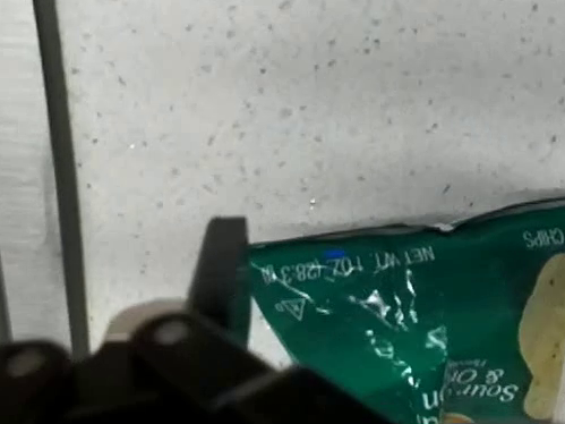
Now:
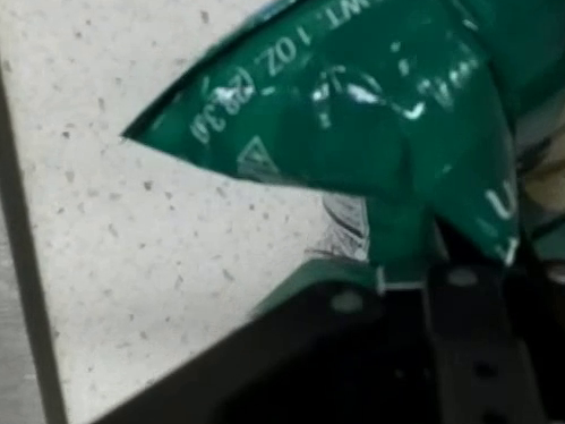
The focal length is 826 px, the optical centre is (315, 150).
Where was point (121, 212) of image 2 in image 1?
out of view
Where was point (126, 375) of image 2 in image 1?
out of view
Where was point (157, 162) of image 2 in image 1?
out of view
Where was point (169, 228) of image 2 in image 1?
out of view
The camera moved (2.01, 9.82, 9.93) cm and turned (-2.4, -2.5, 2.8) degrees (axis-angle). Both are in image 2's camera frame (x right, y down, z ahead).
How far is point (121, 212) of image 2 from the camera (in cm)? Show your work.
Match in image 1: out of view, so can't triangulate
Depth by eye ≈ 24.6 cm
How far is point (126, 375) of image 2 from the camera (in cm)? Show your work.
Match in image 1: out of view, so can't triangulate
Depth by eye ≈ 27.0 cm
